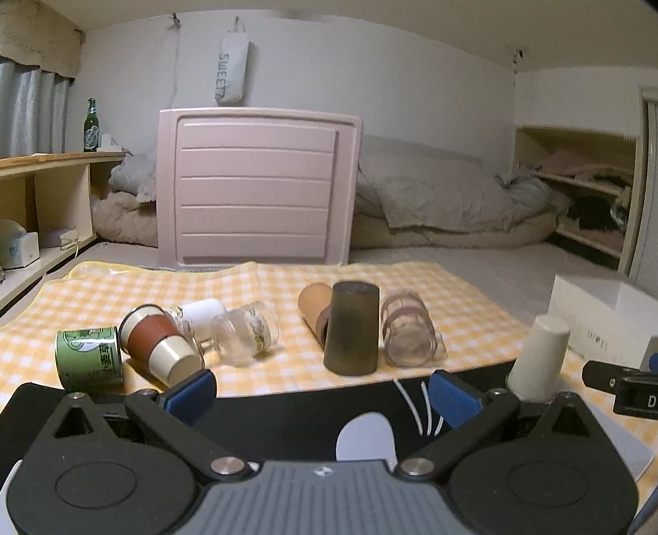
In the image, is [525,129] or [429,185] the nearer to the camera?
[429,185]

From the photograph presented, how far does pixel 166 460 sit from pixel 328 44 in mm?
1529

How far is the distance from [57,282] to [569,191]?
211.7 cm

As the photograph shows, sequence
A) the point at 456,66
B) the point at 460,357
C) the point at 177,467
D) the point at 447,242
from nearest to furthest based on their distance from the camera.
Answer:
the point at 177,467
the point at 460,357
the point at 447,242
the point at 456,66

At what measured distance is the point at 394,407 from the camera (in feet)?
1.116

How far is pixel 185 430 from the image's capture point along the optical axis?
67mm

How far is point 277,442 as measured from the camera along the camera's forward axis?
10.92 inches

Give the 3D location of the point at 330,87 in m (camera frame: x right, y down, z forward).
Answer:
(0.009, -0.788, 1.248)

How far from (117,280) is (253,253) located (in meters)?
0.358

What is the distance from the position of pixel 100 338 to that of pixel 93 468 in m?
0.337

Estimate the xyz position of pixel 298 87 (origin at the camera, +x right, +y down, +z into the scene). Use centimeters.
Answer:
(-12.5, -76.9, 121.6)

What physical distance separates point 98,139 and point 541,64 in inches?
84.73

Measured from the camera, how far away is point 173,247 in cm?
77.5

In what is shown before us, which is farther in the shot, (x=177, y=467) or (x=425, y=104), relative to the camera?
(x=425, y=104)

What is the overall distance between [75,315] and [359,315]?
488 millimetres

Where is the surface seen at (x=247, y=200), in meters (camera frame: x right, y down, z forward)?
(-0.204, -0.171, 0.778)

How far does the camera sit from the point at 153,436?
0.217 ft

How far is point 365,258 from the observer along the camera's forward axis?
96.9cm

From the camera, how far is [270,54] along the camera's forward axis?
3.725ft

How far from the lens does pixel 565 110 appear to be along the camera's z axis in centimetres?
113.4

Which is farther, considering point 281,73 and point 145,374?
point 281,73

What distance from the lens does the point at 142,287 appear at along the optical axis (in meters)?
0.589

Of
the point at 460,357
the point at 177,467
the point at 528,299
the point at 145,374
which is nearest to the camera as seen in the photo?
the point at 177,467
